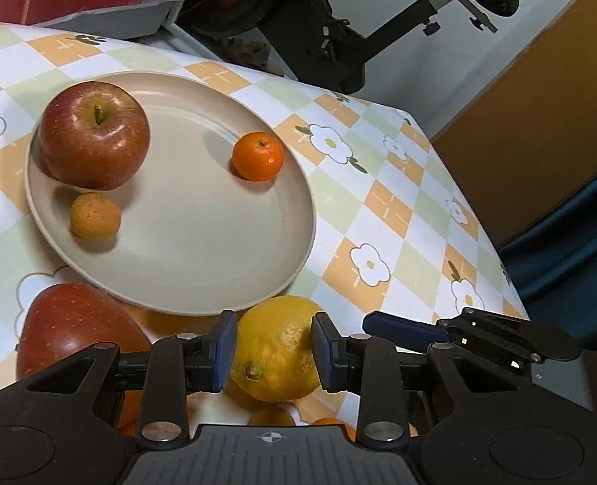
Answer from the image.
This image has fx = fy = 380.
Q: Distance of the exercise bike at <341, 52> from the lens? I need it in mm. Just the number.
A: 1051
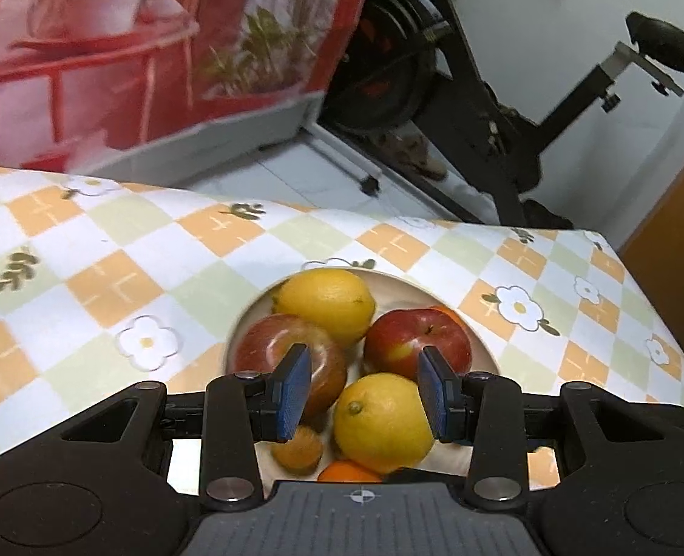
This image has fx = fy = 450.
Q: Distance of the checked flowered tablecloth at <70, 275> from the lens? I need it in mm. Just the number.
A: 288
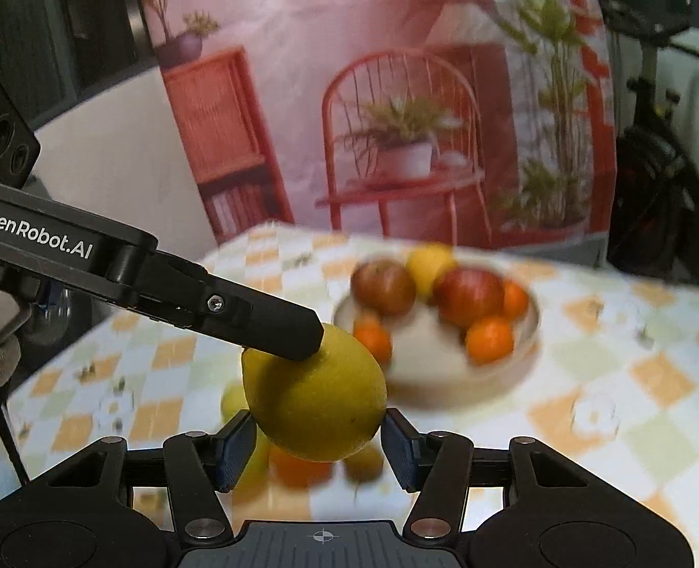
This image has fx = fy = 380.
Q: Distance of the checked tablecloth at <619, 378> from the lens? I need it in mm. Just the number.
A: 254
